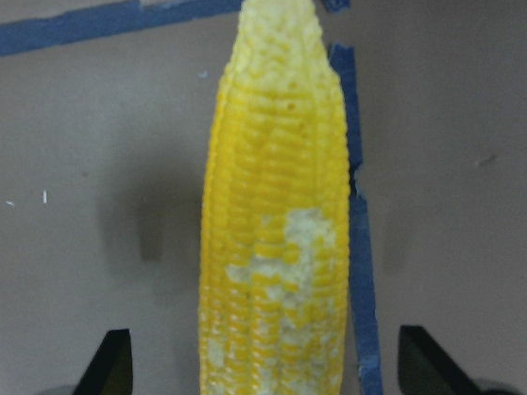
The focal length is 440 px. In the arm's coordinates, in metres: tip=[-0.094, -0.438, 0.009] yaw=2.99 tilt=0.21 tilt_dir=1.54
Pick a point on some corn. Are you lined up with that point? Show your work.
Corn: at (274, 281)
Going straight down, the gripper lands at: (261, 337)
Gap right in the image ≈ 0.001 m
Gap up in the image ≈ 0.040 m
Image right, in the arm's axes = (cos(yaw), sin(yaw)) = (cos(2.99), sin(2.99)) = (-0.989, 0.151)
Image up, in the arm's axes = (-sin(yaw), cos(yaw)) = (-0.151, -0.989)
Move = gap right × image right + gap up × image up = 0.001 × (-0.989, 0.151) + 0.040 × (-0.151, -0.989) = (-0.007, -0.039) m
Goal = tip + move = (-0.094, -0.438) + (-0.007, -0.039) = (-0.101, -0.477) m
Distance to move = √((-0.007)² + (-0.039)²) = 0.040 m
Lined up (within 0.02 m)? 0.040 ≥ 0.02, so no
